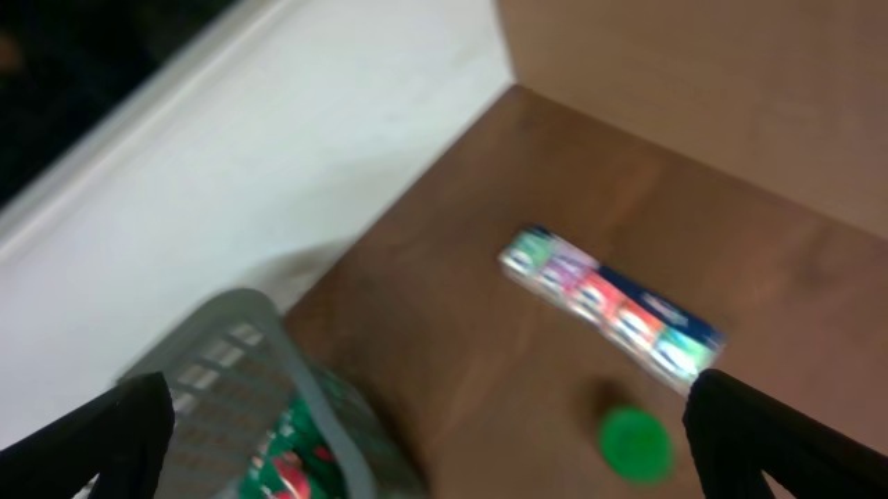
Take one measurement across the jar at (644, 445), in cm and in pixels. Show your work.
Physical size: about 6.7 cm
Edges: (600, 445), (672, 445)
Size in the image = 672 - 600 = 72 px
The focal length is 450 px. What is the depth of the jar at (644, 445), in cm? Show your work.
Depth = focal length * physical size / size in the image = 450 * 6.7 / 72 = 41.9 cm
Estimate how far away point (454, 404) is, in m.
0.605
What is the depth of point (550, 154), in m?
0.746
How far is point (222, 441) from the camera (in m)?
0.570
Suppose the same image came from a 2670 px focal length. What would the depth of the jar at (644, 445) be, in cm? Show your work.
Depth = focal length * physical size / size in the image = 2670 * 6.7 / 72 = 248.5 cm
